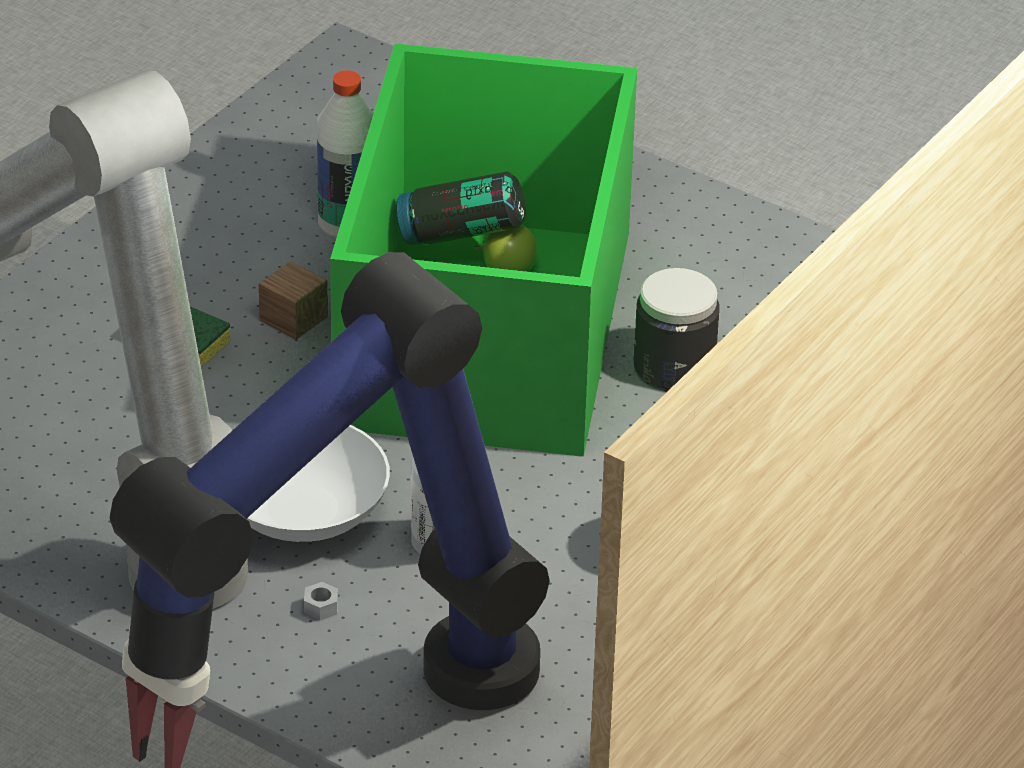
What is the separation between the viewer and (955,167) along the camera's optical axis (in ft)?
11.645

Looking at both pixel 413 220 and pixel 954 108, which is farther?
pixel 954 108

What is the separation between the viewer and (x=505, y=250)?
13.696 feet

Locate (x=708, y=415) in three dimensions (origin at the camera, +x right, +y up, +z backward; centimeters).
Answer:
(16.4, -2.6, -328.6)

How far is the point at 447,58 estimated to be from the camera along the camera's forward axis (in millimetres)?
4160

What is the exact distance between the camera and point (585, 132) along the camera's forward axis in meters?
4.195

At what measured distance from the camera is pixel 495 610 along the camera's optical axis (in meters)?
3.630

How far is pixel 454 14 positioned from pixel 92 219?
157.0cm

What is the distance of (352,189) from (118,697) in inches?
36.70

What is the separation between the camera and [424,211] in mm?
4164

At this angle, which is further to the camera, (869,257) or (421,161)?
(421,161)

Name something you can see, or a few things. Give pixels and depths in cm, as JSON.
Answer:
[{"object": "jar", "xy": [674, 325], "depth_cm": 402.6}]

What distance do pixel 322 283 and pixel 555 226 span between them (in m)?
0.298

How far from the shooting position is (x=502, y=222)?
4.149 metres

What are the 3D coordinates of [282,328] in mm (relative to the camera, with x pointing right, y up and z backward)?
(-242, 58, -4136)

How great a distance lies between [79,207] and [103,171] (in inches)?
73.19

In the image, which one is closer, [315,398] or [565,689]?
[315,398]

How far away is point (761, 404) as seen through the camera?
3.375m
